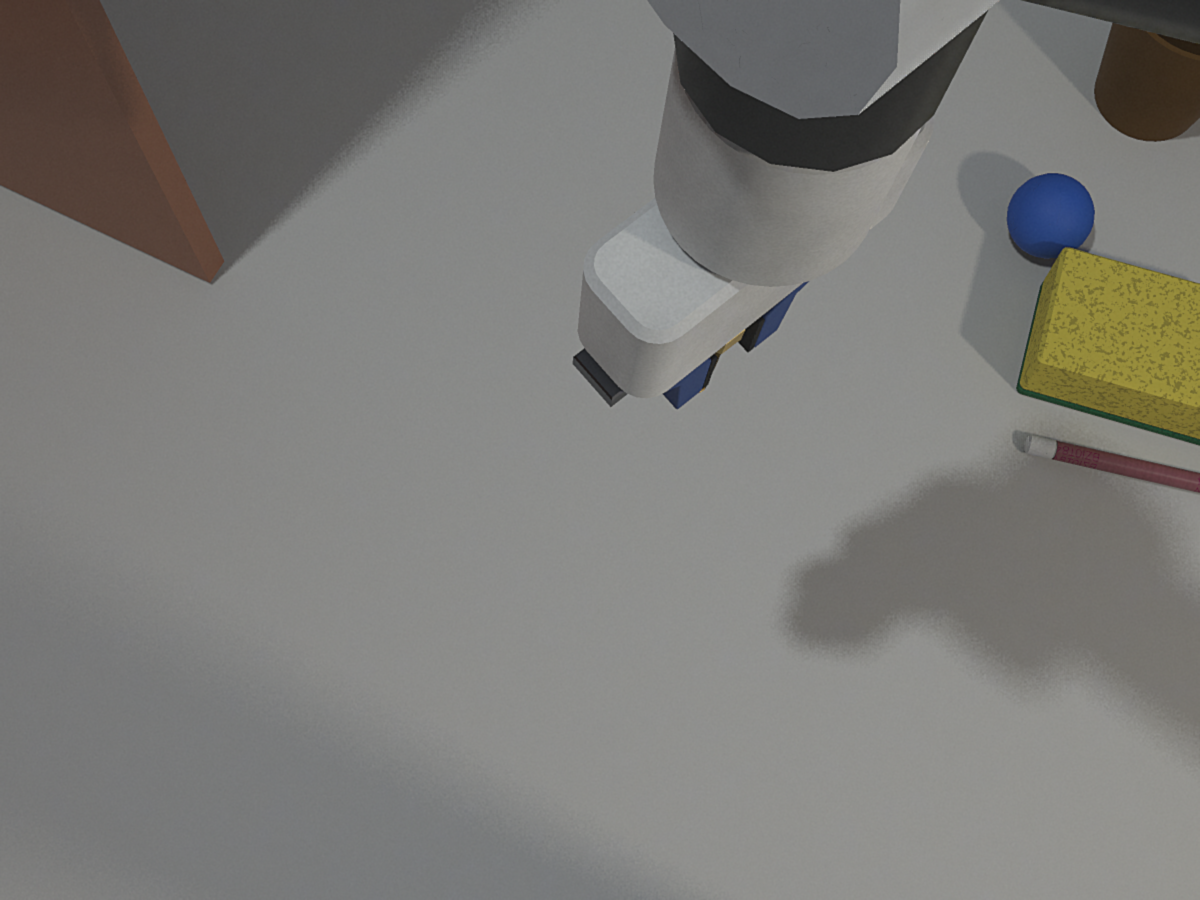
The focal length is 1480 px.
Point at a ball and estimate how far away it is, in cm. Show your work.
Pixel: (1050, 215)
Endpoints: (1007, 215), (1094, 215)
Apparent span = 1094 − 1007 = 87 px
Real span ≈ 4.2 cm
Distance = focal length × real span / apparent span = 1480 × 4.2 / 87 = 71.4 cm
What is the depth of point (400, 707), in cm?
68.1
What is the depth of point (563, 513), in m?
0.715
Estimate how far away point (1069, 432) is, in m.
0.732
